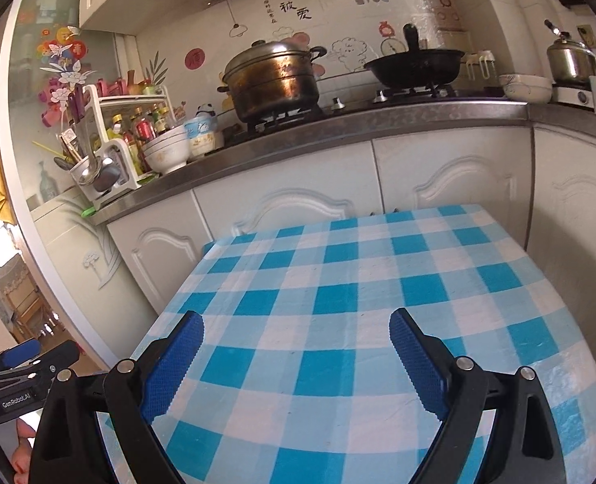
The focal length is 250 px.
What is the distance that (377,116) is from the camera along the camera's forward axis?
39.4 cm

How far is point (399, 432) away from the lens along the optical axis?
14.4cm

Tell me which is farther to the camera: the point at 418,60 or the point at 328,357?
the point at 418,60

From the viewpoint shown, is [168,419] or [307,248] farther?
[307,248]

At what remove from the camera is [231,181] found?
0.525 metres

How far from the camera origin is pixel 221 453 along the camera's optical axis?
155 millimetres

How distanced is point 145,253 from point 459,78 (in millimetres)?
1275

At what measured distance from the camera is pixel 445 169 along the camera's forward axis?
0.439 m

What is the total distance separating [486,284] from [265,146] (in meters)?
0.433

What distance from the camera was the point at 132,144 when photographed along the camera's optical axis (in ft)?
1.970

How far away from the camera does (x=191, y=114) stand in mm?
947

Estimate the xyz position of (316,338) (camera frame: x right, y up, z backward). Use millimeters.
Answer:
(20, -107, -263)

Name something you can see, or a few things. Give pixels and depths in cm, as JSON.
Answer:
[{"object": "blue-checked tablecloth", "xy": [337, 284], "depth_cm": 33.7}]

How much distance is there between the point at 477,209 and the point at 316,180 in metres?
0.343

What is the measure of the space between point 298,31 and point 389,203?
2.631ft

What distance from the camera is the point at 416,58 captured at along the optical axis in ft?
1.436

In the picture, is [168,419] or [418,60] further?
[418,60]

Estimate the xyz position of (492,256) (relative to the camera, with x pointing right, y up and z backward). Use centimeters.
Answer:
(28.4, -2.1, -28.5)
